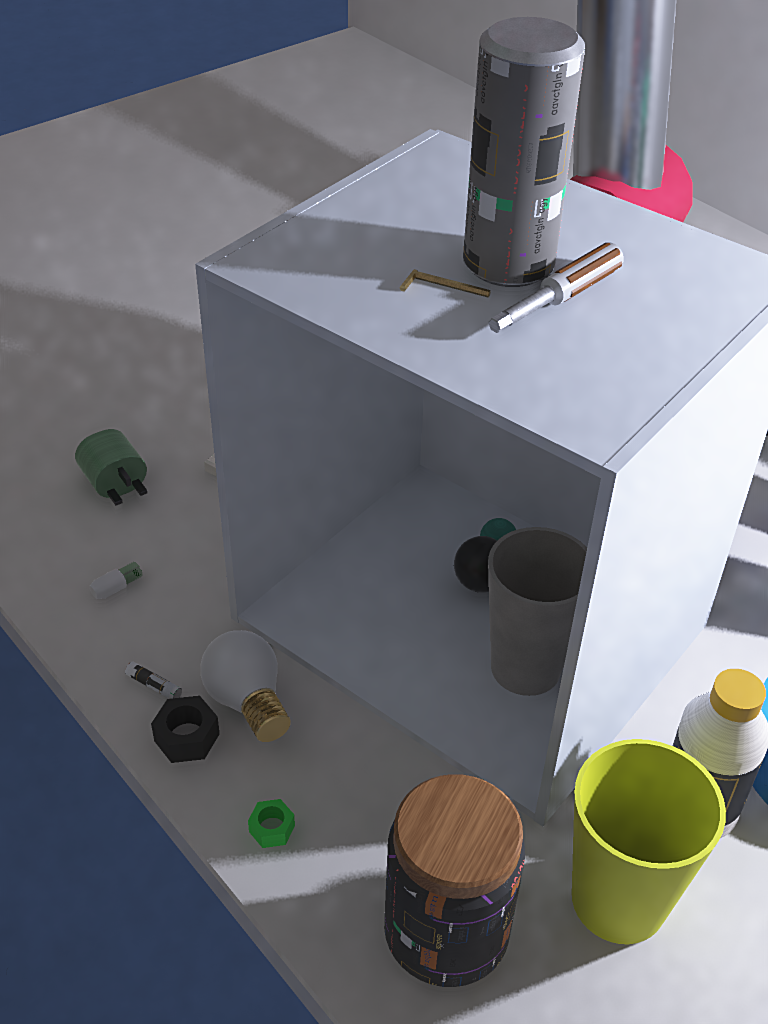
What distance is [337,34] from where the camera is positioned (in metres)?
1.688

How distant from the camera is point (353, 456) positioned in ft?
3.020

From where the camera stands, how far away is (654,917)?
691 millimetres

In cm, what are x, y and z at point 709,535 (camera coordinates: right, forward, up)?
(21.1, 77.7, -1.5)

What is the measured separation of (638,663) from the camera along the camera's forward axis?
78.1cm

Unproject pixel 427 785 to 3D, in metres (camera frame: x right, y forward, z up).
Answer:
(0.024, 0.662, -0.151)

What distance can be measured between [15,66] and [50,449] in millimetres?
2529

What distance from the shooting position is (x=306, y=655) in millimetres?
865

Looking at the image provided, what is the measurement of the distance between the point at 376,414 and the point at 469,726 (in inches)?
9.86

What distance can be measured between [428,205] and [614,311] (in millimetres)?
150

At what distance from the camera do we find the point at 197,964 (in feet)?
4.636

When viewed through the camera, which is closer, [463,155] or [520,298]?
[520,298]

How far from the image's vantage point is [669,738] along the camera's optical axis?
0.828 meters

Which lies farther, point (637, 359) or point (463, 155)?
point (463, 155)

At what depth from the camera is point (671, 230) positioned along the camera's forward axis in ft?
2.382

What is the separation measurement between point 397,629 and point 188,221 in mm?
630

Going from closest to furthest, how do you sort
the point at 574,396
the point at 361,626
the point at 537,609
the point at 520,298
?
the point at 574,396
the point at 520,298
the point at 537,609
the point at 361,626
